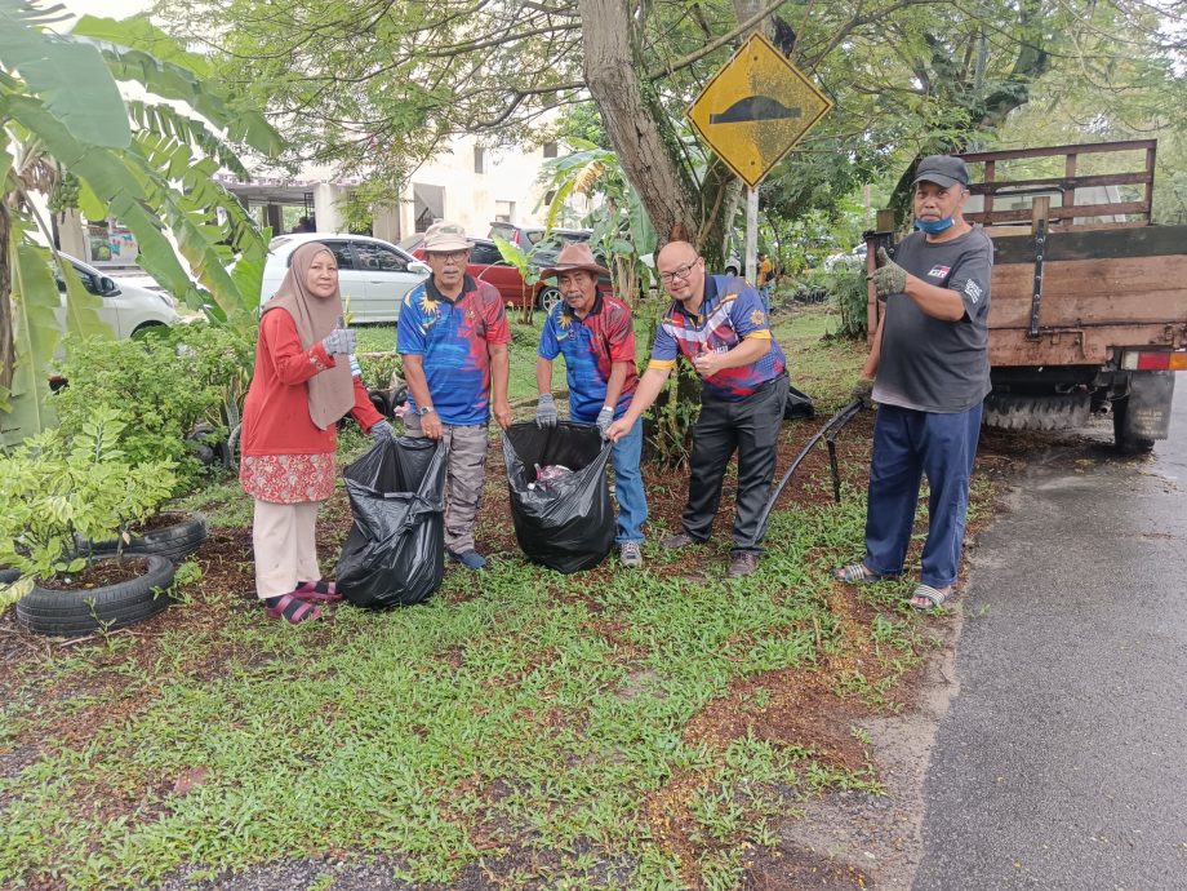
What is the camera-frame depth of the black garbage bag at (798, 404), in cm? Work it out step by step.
Edge pixels: (790, 384), (790, 420)
Real size parallel to the image plane: about 31.2 cm
Size in the image = 420 - 384 = 36 px
Focal length: about 860 px
Depth = focal length * real size / size in the image = 860 * 31.2 / 36 = 745.3 cm
